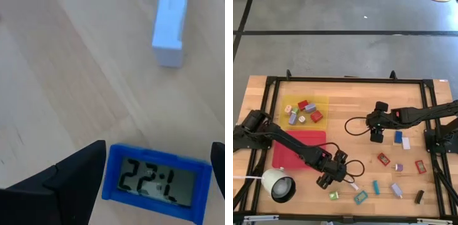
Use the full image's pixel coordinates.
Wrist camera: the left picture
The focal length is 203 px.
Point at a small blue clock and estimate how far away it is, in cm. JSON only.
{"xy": [155, 181], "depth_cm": 12.6}
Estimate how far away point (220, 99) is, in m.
0.131
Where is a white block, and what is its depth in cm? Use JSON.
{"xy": [169, 34], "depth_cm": 10.7}
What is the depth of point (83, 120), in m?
0.148
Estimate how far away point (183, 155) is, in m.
0.133
